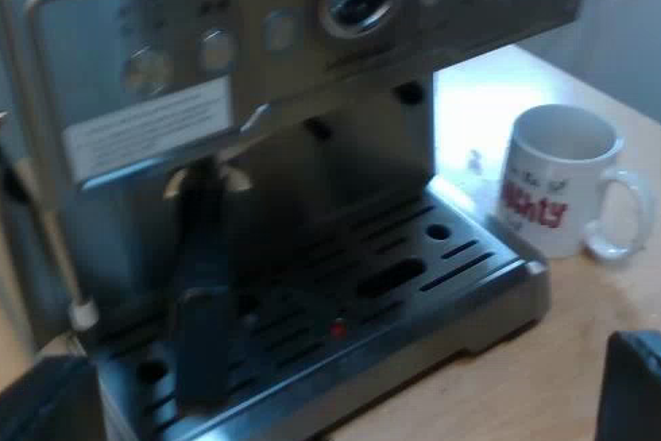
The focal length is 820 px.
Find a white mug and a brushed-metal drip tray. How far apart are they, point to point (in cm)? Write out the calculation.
White mug: pixel (559, 204), depth ≈ 60.3 cm
Brushed-metal drip tray: pixel (397, 271), depth ≈ 55.0 cm
Difference in the image plane ≈ 13.2 cm
Depth difference = 60.3 − 55.0 = 5.3 cm
Total distance = √(difference in the image plane² + depth difference²) = √(13.2² + 5.3²) = 14.2 cm
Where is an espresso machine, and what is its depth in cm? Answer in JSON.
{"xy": [186, 82], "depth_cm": 32.8}
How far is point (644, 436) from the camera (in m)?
0.106
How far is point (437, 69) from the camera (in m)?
0.411
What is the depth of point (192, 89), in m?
0.331
